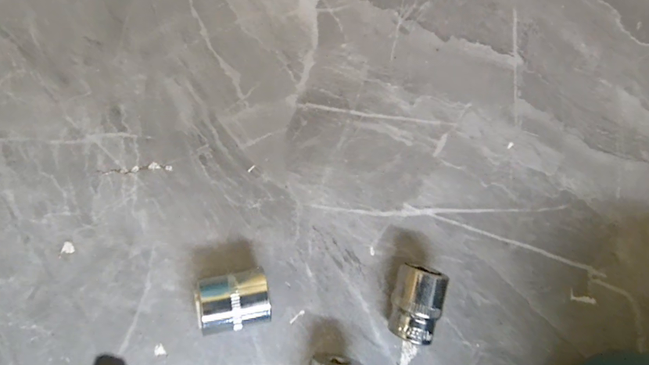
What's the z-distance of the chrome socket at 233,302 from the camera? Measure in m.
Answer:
0.183
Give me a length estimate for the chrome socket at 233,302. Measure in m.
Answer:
0.026
